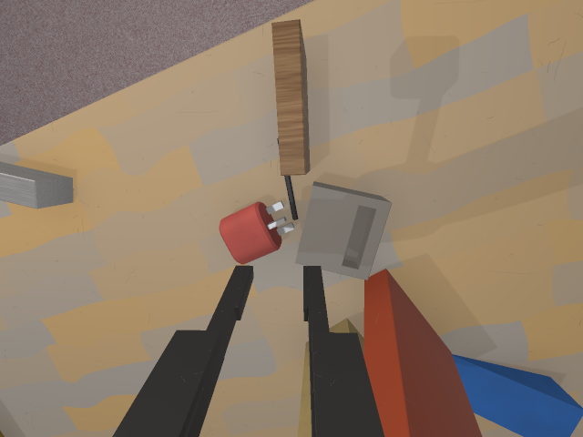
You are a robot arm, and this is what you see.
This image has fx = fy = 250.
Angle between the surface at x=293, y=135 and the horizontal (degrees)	0 deg
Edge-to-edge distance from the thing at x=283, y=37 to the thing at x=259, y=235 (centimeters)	3 centimetres
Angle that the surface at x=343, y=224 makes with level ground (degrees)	0 deg
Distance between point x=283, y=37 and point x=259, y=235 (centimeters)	14 centimetres
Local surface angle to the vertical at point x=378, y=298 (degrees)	0 deg
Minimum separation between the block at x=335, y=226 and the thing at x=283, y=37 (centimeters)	1 centimetre
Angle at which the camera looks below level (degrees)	75 deg
